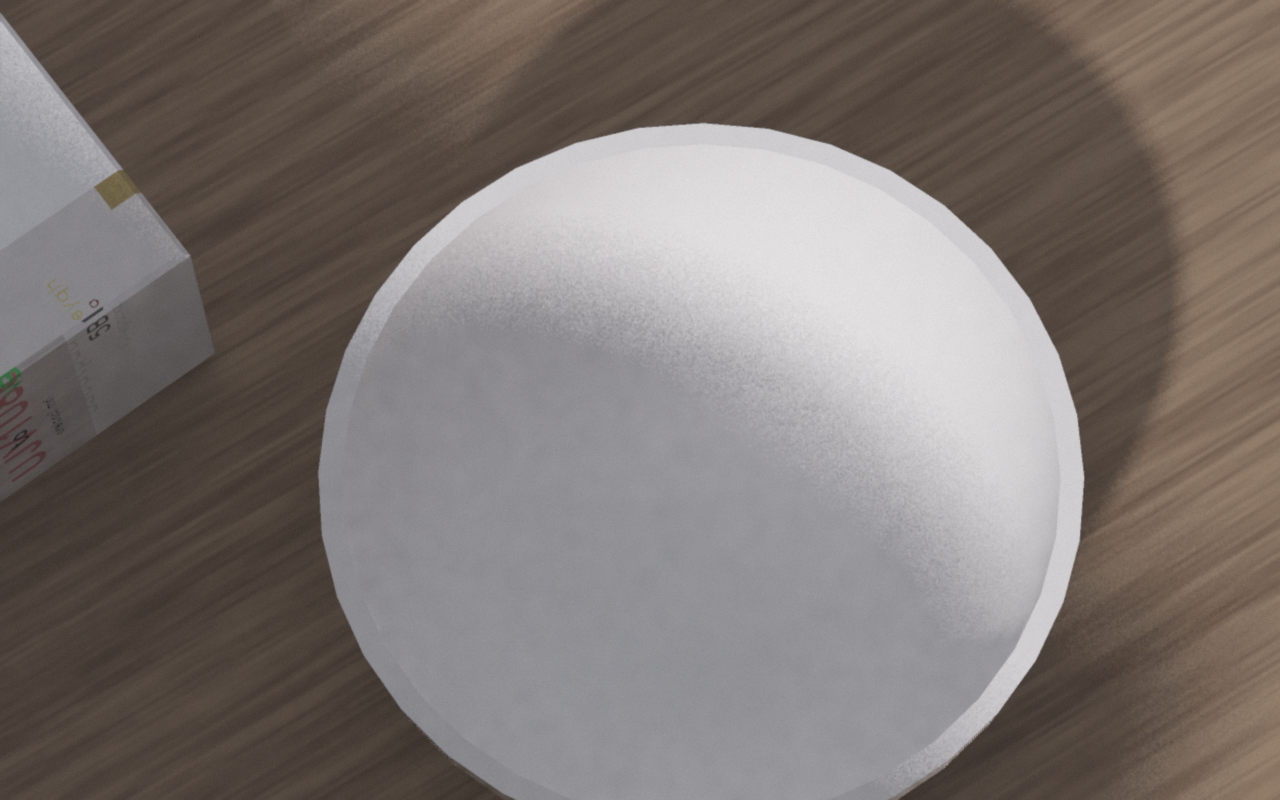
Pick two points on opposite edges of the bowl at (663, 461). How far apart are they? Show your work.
Physical size ≈ 9.8 cm
Edges: (320, 461), (1081, 461)
Size in pixels = 1081 - 320 = 761 px
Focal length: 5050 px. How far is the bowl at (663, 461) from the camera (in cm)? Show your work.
Depth = focal length · physical size / size in pixels = 5050 · 9.8 / 761 = 65.0 cm
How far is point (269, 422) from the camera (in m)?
0.689
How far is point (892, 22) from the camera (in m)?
0.709
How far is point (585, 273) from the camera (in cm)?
68.1
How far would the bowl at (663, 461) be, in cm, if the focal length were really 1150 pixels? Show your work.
Depth = focal length · physical size / size in pixels = 1150 · 9.8 / 761 = 14.8 cm
